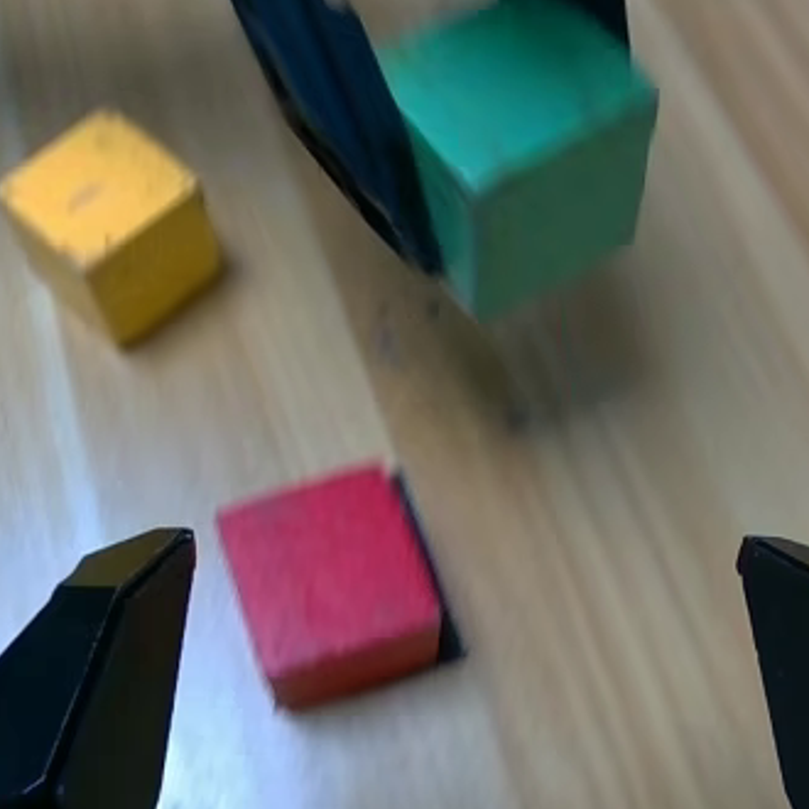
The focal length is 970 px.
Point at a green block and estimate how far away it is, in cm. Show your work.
Location: (528, 109)
Endpoints: (474, 13), (589, 268)
Span in the image = √((589 - 474)² + (268 - 13)²) = 280 px
Actual span ≈ 5.6 cm
Depth = focal length · actual span / span in the image = 970 · 5.6 / 280 = 19.4 cm
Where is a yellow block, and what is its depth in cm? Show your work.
Location: (109, 214)
Endpoints: (51, 143), (178, 302)
Span in the image = √((178 - 51)² + (302 - 143)²) = 203 px
Actual span ≈ 5.5 cm
Depth = focal length · actual span / span in the image = 970 · 5.5 / 203 = 26.3 cm
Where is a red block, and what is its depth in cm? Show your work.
Location: (337, 592)
Endpoints: (246, 613), (424, 559)
Span in the image = √((424 - 246)² + (613 - 559)²) = 186 px
Actual span ≈ 4.1 cm
Depth = focal length · actual span / span in the image = 970 · 4.1 / 186 = 21.4 cm
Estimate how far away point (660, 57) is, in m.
0.328
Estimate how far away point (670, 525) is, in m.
0.261
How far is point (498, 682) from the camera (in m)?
0.245
